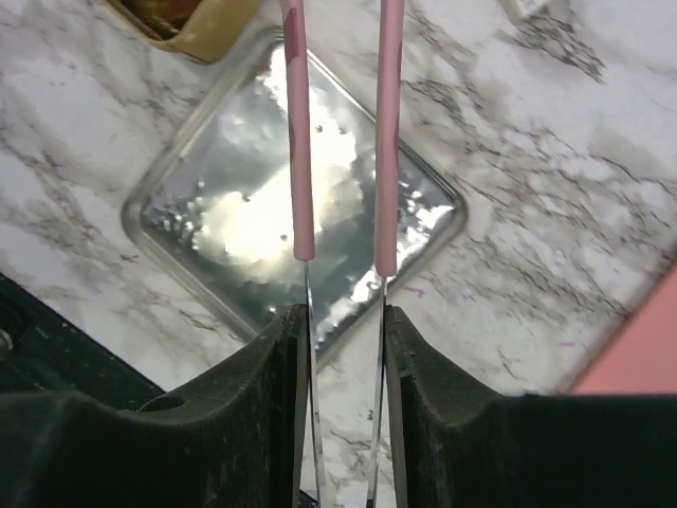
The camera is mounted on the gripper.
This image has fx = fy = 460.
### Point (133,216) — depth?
Approximately 34.4 cm.

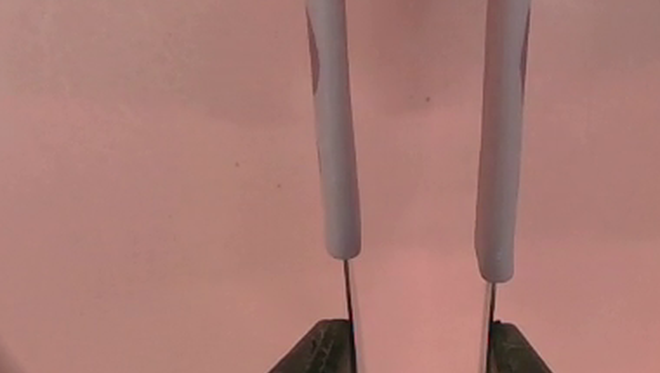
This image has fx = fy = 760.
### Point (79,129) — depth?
Approximately 18.9 cm.

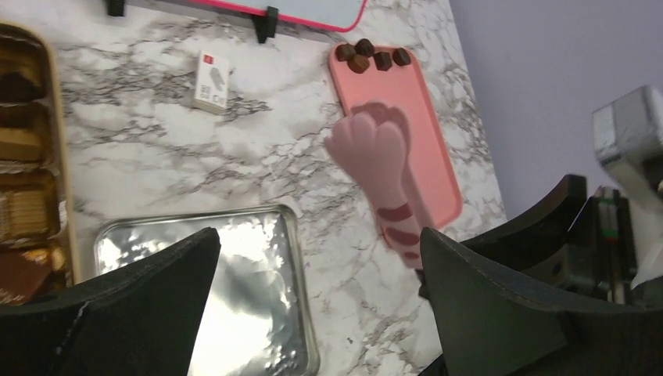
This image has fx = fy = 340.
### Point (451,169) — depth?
Approximately 60.7 cm.

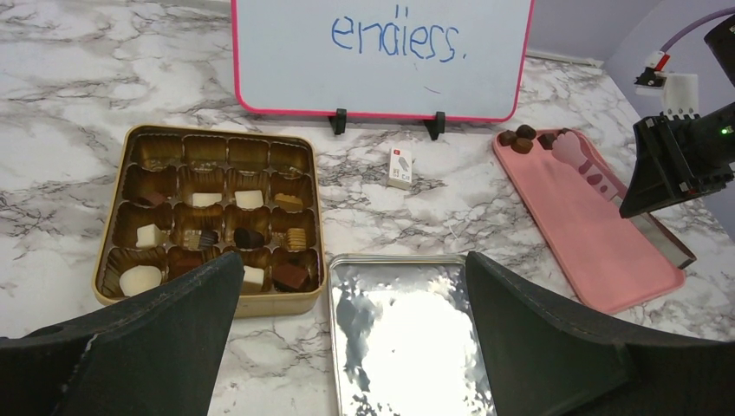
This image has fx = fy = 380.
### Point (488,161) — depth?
Approximately 57.6 cm.

